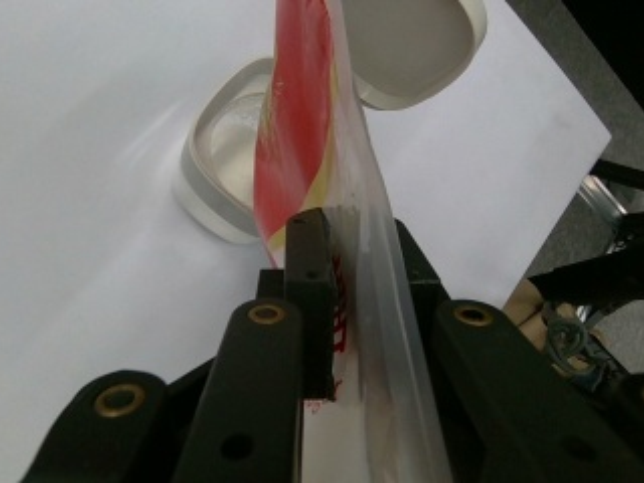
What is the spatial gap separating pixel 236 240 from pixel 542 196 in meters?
0.28

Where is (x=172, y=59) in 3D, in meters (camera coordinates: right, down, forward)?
(-0.101, -0.123, 0.288)

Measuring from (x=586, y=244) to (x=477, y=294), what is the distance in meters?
1.27

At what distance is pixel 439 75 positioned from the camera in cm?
18.6

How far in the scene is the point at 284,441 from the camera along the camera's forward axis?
0.169 feet

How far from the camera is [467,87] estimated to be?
38.0 cm

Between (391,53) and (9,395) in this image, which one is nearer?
(391,53)

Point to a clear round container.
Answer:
(218, 168)

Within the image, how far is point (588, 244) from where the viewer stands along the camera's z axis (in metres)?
1.43

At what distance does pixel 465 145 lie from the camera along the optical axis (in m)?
0.38

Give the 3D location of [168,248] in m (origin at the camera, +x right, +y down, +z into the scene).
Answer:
(-0.100, 0.005, 0.278)

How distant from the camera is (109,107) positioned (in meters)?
0.27

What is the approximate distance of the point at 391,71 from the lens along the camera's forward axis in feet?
0.67

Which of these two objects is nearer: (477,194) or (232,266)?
(232,266)

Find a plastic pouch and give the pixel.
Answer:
(314, 151)

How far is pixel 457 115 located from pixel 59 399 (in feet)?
1.17

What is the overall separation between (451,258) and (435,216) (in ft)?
0.12

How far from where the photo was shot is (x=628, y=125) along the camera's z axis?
1450 mm

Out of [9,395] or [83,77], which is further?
[83,77]
